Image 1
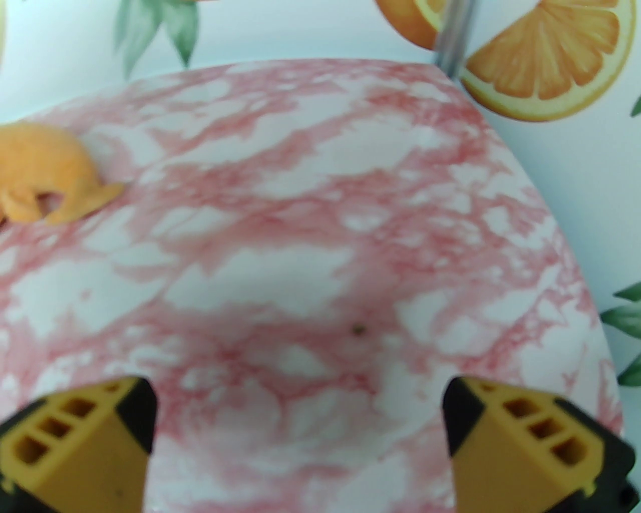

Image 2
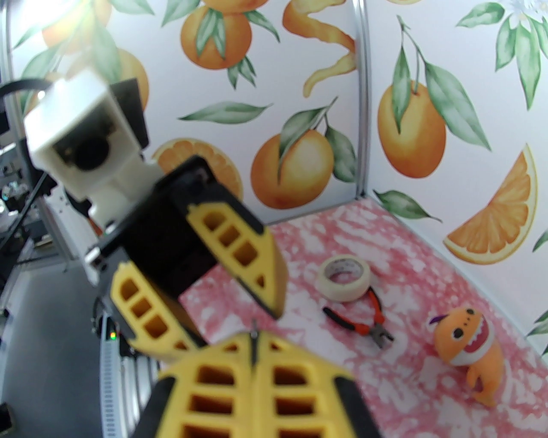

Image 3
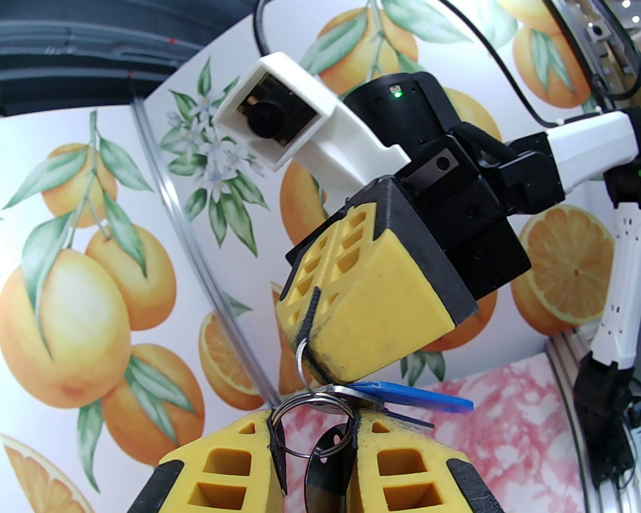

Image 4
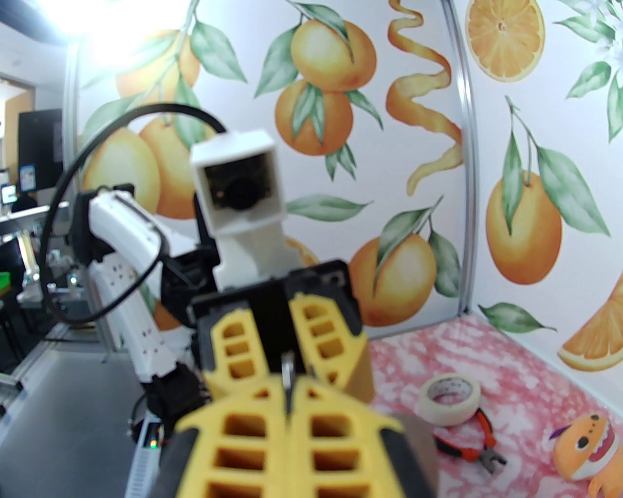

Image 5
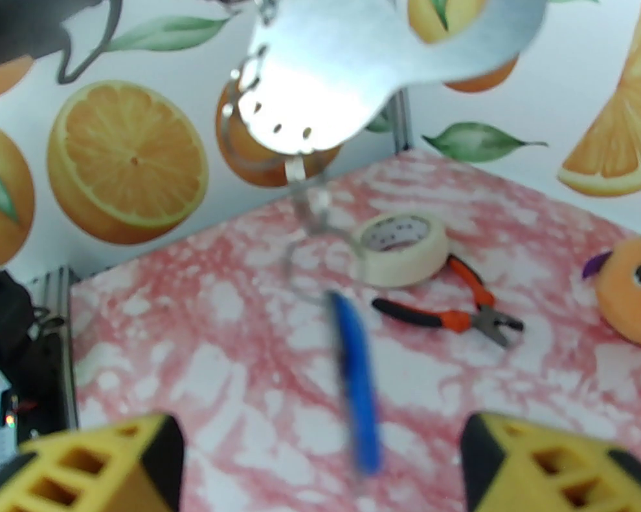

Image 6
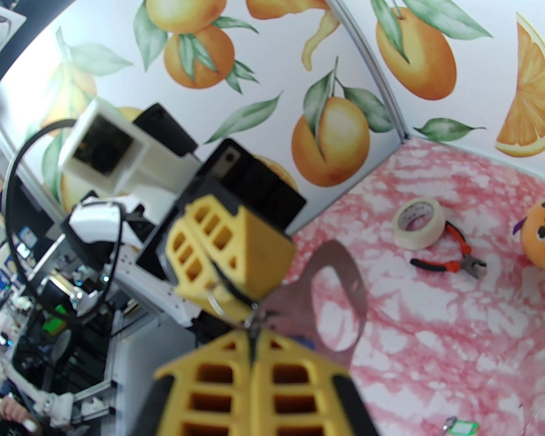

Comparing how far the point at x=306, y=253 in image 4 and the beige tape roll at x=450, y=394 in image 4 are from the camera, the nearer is the beige tape roll at x=450, y=394 in image 4.
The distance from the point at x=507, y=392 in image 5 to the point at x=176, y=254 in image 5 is 0.50 metres.
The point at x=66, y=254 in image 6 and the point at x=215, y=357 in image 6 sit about 1.04 metres from each other.
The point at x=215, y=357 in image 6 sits 0.07 metres from the camera.
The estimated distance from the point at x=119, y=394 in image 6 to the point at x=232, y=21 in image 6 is 1.12 metres.
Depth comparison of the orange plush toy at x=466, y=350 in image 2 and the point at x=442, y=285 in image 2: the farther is the point at x=442, y=285 in image 2.
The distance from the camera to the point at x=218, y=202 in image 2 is 0.14 metres.
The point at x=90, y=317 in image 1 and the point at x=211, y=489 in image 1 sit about 0.12 metres from each other.
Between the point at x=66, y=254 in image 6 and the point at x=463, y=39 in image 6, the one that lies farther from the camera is the point at x=66, y=254 in image 6.
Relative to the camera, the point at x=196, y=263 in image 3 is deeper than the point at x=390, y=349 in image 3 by 0.74 metres.
